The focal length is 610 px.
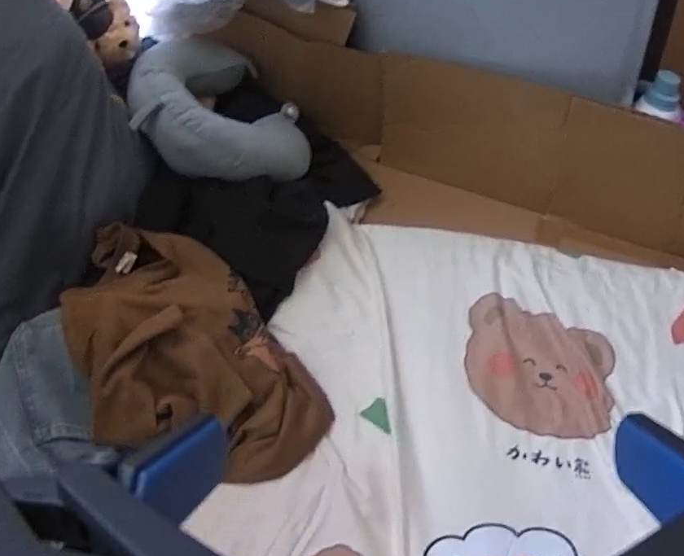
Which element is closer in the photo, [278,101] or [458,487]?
[458,487]

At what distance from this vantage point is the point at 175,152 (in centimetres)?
73.9

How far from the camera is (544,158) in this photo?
844 millimetres

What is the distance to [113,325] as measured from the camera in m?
0.60

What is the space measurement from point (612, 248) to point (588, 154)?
6.06 inches

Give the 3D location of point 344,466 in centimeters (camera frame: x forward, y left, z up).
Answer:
(63.2, 0.1, -20.4)

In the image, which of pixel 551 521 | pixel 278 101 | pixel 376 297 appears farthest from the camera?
pixel 278 101

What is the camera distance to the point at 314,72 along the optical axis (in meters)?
0.89

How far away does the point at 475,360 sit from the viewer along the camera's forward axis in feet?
2.33

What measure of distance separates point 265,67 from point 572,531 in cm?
78.2

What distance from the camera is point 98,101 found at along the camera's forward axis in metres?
0.69

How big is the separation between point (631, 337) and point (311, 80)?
60.7 cm

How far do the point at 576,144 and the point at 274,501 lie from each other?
622 millimetres

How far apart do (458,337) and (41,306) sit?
1.692ft

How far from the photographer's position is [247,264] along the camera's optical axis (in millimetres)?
743

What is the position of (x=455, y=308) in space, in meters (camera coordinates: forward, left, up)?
(0.762, -0.145, -0.040)

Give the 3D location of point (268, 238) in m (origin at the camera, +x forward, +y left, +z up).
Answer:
(0.752, 0.093, 0.049)

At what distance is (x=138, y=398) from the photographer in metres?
0.59

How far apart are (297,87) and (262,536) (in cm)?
66.4

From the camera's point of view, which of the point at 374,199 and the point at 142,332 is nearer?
the point at 142,332

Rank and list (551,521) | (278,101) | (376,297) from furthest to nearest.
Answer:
(278,101)
(376,297)
(551,521)

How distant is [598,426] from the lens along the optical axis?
64.1 centimetres

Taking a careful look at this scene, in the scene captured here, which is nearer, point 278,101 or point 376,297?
point 376,297
